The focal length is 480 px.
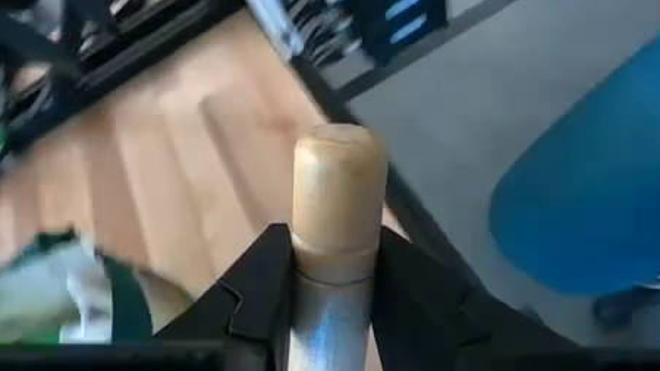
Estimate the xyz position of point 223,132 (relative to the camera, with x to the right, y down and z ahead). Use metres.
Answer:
(-0.100, -0.049, 0.434)

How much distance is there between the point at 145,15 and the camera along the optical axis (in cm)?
52.9

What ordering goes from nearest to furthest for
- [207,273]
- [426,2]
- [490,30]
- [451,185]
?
[207,273] → [426,2] → [451,185] → [490,30]

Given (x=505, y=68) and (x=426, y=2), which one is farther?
(x=505, y=68)

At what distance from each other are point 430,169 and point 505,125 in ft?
0.835

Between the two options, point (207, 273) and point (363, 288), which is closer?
point (363, 288)

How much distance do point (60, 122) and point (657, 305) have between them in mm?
1258

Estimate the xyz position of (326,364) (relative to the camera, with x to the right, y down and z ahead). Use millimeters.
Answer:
(-1, 39, 105)

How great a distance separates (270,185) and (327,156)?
309 mm

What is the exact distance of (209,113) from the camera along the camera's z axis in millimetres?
452

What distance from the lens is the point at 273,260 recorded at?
0.086 metres

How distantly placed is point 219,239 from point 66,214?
179 mm

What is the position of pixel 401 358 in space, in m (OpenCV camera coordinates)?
(0.012, 0.030, 0.084)

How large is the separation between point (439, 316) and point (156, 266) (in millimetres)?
354

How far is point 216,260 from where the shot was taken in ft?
1.212

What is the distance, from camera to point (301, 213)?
93 mm

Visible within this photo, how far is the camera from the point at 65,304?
0.721 feet

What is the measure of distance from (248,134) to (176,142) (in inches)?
3.02

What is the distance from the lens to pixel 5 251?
0.439 meters

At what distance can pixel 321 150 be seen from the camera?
0.282 ft

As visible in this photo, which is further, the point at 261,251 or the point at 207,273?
the point at 207,273

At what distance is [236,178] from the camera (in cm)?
40.4

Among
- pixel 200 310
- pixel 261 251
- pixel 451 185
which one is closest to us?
pixel 200 310
